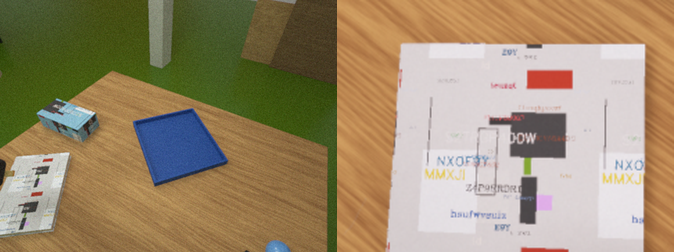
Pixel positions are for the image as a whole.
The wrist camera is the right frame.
How far into the scene is the book seen at (x=521, y=212), counting from the camera in millimetres? Tell me briefly.

Roughly 267 mm.

Tell me how far into the scene the spot at pixel (x=401, y=144) sits, measured from the camera. I need it in millimetres. Tell me briefly.

About 283 mm.

Estimate the real-world distance between the book seen at (x=521, y=212) and the spot at pixel (x=509, y=201). I need it in millimetres. Tell me briefly.

Approximately 8 mm.

The spot at pixel (x=373, y=108) — depth in millimetres? Tell me briefly.

Roughly 305 mm from the viewpoint.

What is the distance between the camera and the spot at pixel (x=614, y=6) in millimetres? Tell me briefly.

Somewhere near 293 mm.

